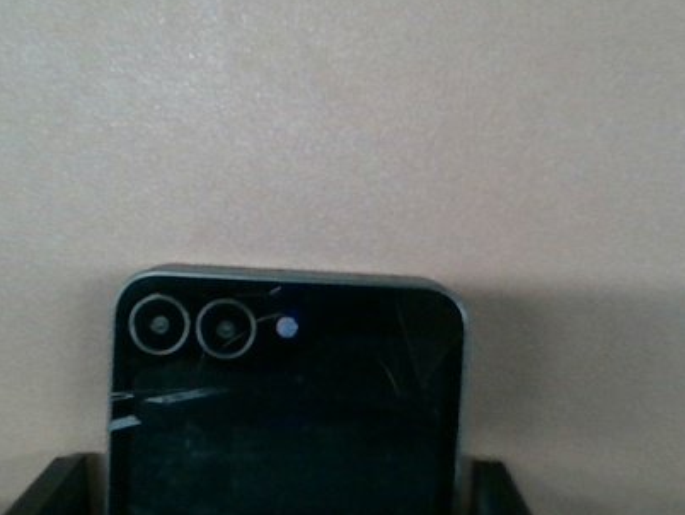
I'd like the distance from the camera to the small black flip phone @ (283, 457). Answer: 0.132 meters.
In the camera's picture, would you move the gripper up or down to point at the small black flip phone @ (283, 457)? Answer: Up.
